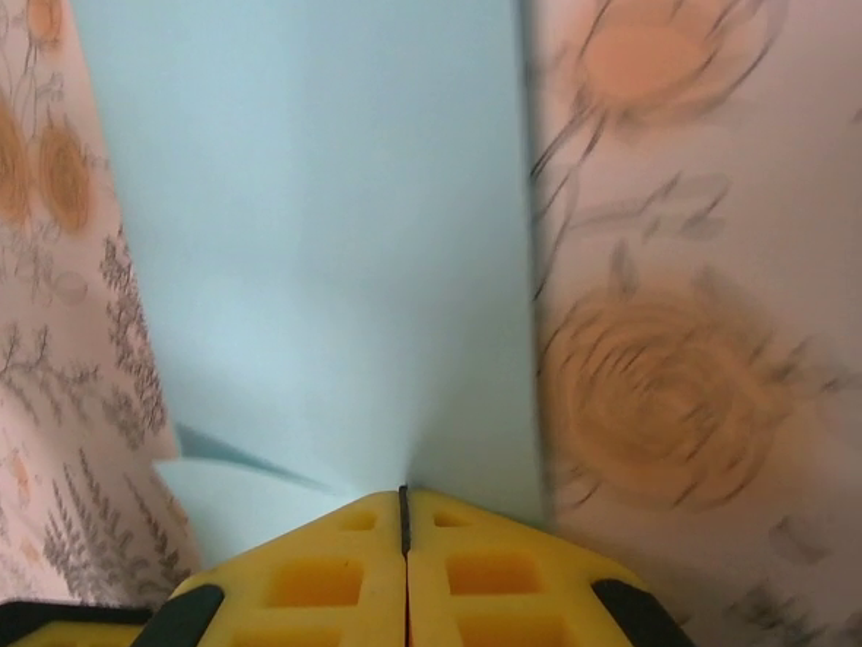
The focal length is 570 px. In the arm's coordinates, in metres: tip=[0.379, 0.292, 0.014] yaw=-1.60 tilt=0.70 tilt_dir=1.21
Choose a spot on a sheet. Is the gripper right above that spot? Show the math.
Sheet: pixel (322, 213)
Spot straight below the gripper: (412, 512)
Offset right in the image ~ -0.016 m
Offset up in the image ~ 0.049 m
Image right, in the arm's axes = (cos(yaw), sin(yaw)) = (cos(-1.60), sin(-1.60)) = (-0.029, -1.000)
Image up, in the arm's axes = (-sin(yaw), cos(yaw)) = (1.000, -0.029)
Move = offset right * image right + offset up * image up = -0.016 * (-0.029, -1.000) + 0.049 * (1.000, -0.029) = (0.049, 0.015) m
New position = tip + move = (0.379, 0.292) + (0.049, 0.015) = (0.428, 0.307) m
Length of the move = sqrt(0.049**2 + 0.015**2) = 0.051 m
Lined up (within 0.02 m)? 0.051 >= 0.02, so no
